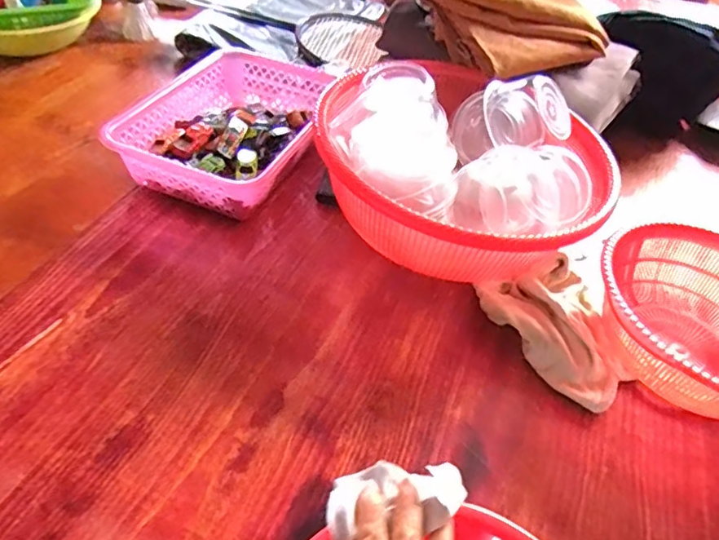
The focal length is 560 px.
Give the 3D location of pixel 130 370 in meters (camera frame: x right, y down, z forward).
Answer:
(-0.216, 0.095, 0.525)

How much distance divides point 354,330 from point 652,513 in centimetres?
31.2

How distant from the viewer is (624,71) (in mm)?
809

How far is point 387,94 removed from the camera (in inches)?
25.51

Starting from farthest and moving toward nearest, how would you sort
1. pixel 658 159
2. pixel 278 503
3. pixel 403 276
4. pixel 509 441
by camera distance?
pixel 658 159, pixel 403 276, pixel 509 441, pixel 278 503

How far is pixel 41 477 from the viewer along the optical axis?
44.6 centimetres

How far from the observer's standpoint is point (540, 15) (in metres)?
0.762

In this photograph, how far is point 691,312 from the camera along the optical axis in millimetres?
637

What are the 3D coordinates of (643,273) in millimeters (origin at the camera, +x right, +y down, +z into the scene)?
(332, 4, 652)

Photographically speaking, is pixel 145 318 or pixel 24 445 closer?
pixel 24 445

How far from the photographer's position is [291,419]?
0.503 m

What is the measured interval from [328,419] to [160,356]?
0.176 meters

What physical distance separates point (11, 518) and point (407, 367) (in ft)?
1.151

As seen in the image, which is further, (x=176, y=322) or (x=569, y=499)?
(x=176, y=322)

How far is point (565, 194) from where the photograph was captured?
61.6cm

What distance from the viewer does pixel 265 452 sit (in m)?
0.480

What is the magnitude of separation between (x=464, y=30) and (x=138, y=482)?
675mm

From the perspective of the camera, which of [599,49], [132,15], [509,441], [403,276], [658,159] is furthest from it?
[132,15]

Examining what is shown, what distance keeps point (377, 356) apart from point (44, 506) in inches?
12.09

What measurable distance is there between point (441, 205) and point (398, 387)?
19.8cm

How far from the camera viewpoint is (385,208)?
546mm

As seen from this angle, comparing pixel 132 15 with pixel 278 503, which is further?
pixel 132 15

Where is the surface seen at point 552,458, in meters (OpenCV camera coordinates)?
(0.175, 0.170, 0.505)
